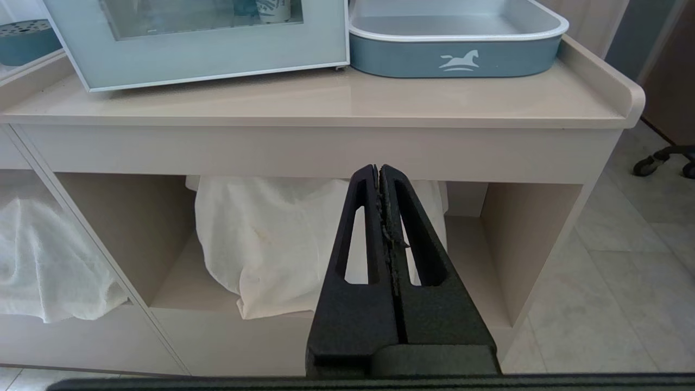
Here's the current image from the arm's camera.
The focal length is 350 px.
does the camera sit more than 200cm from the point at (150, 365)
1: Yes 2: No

2: No

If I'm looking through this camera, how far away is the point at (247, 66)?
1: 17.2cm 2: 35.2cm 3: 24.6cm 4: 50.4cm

4: 50.4cm

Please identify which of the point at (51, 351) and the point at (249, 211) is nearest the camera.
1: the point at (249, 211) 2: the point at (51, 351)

1: the point at (249, 211)

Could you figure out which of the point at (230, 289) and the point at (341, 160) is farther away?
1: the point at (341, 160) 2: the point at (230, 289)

2: the point at (230, 289)

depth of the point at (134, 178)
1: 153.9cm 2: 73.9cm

2: 73.9cm

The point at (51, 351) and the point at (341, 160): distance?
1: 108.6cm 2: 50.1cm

1: 108.6cm

